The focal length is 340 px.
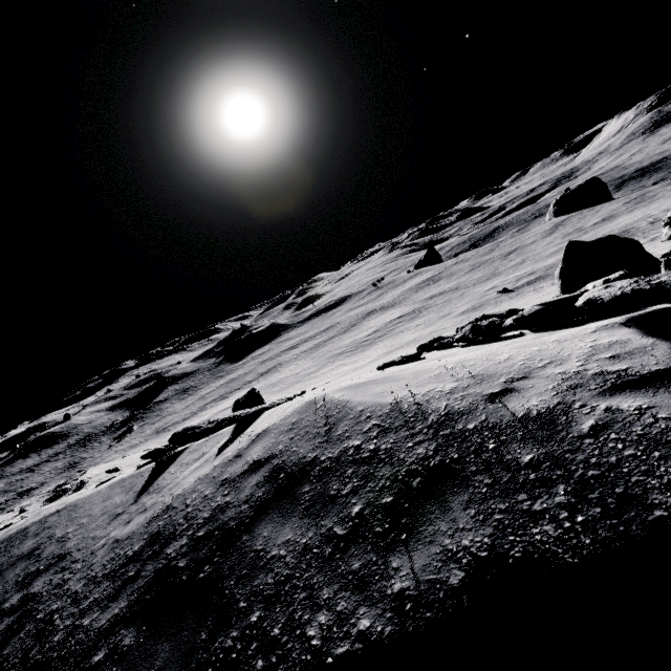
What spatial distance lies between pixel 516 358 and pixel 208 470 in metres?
6.01

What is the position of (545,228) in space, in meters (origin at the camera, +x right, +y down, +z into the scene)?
(46.40, -23.72, 74.06)

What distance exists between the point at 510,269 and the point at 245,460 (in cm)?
5703

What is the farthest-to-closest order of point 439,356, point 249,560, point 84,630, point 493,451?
point 439,356 > point 84,630 > point 249,560 > point 493,451

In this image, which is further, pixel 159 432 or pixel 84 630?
pixel 159 432

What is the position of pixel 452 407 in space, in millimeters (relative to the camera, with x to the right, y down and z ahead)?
(1421, 873, 4078)

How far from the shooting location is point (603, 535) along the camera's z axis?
2.21 metres

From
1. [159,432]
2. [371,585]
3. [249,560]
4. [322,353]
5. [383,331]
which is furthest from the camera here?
[159,432]

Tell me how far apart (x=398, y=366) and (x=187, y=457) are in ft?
21.3

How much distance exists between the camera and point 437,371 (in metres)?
5.48

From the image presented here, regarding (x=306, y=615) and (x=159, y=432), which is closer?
(x=306, y=615)

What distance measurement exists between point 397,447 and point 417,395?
98 cm

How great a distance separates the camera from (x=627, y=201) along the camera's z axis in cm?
5872

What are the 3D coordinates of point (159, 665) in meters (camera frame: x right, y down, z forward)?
(-1.75, 3.28, 3.33)

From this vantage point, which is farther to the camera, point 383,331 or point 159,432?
point 159,432

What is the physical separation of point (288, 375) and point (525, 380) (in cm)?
5176

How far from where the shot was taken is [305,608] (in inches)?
117

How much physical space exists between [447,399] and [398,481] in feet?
4.16

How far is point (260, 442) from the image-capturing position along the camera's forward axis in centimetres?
627

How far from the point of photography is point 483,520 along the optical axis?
2727 mm

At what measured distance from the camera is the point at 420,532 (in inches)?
116

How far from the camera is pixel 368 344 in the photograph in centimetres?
4897

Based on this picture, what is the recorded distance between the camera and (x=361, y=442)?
4508mm
